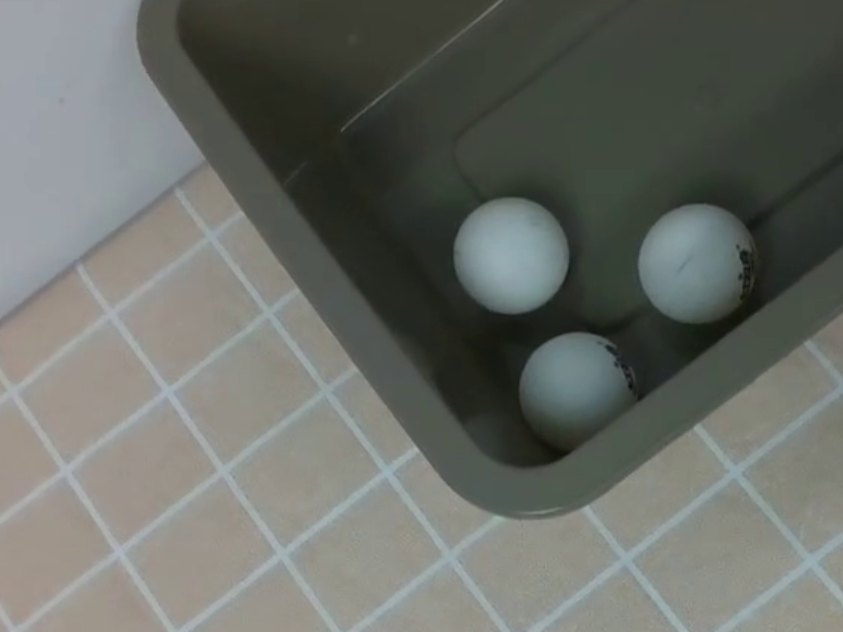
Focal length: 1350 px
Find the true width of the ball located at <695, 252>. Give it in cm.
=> 3.9
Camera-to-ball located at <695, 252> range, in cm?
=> 44.2
